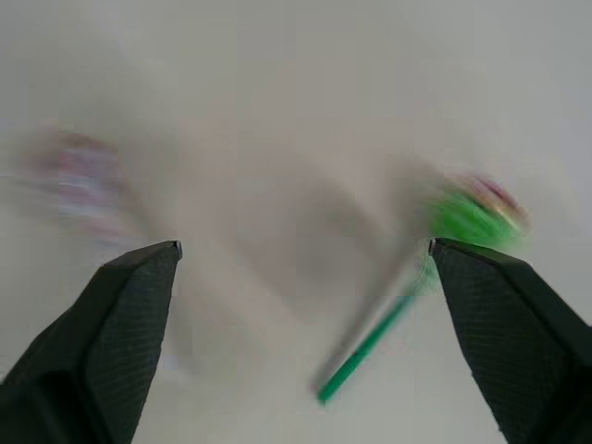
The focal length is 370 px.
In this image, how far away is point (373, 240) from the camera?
0.135 m

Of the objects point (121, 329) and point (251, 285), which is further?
point (251, 285)

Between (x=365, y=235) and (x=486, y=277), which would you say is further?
(x=365, y=235)

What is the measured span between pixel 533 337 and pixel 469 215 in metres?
0.073

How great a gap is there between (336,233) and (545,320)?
0.081 metres

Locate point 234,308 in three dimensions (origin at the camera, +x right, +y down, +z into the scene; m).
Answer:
(-0.020, 0.031, 0.128)

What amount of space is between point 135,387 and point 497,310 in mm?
74

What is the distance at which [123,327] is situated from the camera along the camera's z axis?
68mm

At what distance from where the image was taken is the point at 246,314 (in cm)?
12.9

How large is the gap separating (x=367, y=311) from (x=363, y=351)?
0.046 feet

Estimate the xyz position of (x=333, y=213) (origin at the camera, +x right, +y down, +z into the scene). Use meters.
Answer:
(0.016, -0.003, 0.138)

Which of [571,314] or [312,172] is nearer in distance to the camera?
[571,314]

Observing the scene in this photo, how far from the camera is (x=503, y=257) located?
7.8cm

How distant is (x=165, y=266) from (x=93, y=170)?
0.069 meters

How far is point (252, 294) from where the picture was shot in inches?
5.17

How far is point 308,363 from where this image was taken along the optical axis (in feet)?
0.421

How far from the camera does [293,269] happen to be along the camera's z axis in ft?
0.443

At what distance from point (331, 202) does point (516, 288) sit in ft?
0.259

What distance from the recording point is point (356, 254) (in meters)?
0.135

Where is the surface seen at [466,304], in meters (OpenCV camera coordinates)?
(0.041, 0.020, 0.085)

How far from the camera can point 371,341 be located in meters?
0.130
